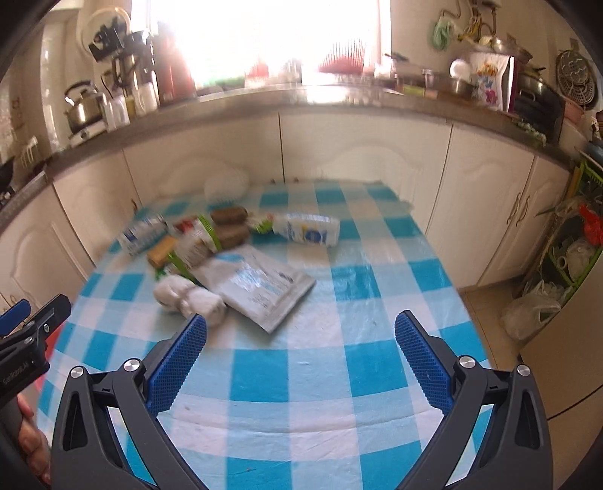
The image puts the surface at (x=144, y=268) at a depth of 303mm.
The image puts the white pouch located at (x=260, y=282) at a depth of 261mm.
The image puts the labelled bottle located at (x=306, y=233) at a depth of 315mm.
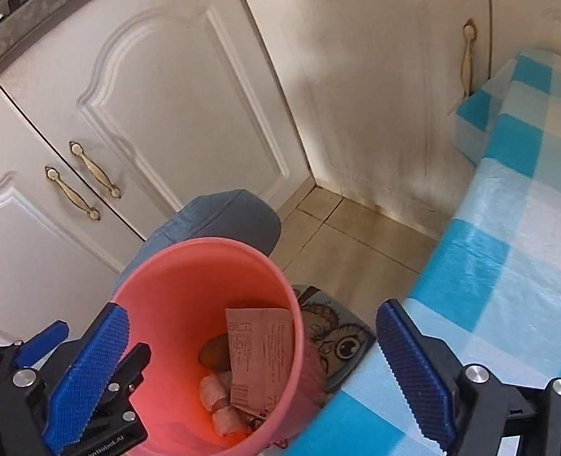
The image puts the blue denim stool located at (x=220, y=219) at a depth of 410mm.
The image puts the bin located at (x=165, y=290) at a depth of 359mm.
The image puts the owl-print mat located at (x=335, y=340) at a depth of 476mm.
